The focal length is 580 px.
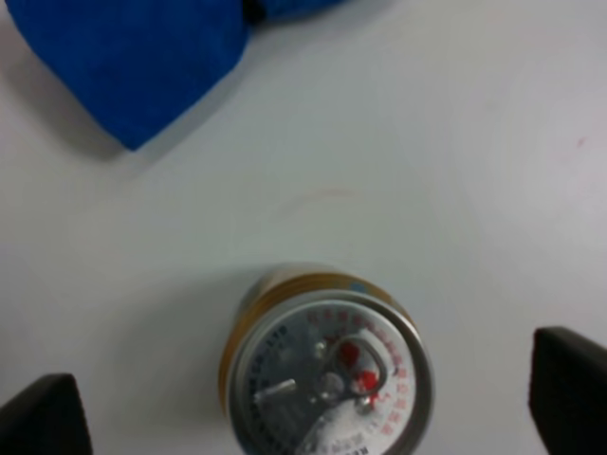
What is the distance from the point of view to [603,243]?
0.246 metres

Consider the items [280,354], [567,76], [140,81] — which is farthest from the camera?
[567,76]

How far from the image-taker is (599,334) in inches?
9.62

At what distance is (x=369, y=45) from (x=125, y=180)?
0.382ft

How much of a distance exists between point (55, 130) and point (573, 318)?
0.748 feet

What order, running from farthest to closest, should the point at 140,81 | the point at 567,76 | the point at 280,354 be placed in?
the point at 567,76 > the point at 140,81 > the point at 280,354

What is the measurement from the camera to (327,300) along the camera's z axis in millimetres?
157

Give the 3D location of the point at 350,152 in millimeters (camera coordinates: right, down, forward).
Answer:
(20, -30, 243)

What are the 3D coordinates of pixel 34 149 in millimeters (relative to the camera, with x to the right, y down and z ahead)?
(-109, -30, 236)

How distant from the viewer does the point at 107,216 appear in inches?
9.31

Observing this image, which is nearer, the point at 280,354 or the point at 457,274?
the point at 280,354

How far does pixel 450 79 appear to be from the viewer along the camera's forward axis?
0.247 metres

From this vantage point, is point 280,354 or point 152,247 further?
point 152,247

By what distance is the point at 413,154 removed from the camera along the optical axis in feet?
0.801

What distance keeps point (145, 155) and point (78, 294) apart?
0.204 ft

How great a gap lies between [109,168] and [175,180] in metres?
0.027

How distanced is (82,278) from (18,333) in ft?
0.108

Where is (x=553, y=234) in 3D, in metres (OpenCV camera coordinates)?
(0.106, 0.004, 0.245)

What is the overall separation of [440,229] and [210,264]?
97 mm

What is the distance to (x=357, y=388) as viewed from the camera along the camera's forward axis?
0.153 meters

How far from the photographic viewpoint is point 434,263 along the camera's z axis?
0.242 meters

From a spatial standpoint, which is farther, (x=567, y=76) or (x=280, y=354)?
(x=567, y=76)

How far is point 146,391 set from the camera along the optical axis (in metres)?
0.234
